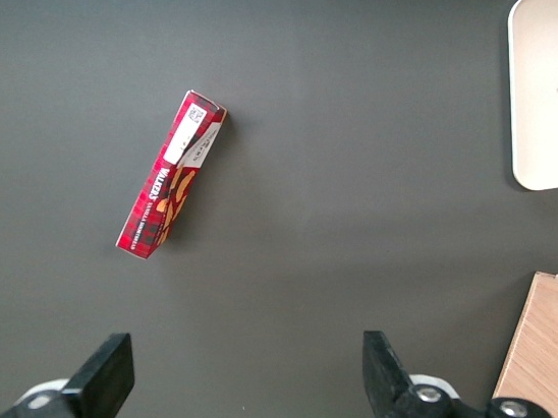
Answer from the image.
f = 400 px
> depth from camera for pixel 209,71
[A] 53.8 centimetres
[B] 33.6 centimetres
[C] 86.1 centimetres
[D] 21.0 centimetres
A
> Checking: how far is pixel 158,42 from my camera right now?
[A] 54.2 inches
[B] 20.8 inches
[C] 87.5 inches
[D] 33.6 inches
B
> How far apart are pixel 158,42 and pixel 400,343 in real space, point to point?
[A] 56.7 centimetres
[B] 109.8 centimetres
A
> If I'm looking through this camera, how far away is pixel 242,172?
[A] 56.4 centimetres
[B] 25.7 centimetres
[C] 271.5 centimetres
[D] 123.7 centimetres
A
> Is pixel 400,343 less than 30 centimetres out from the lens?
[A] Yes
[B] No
B
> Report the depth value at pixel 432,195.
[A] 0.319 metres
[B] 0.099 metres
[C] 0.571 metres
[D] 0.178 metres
C
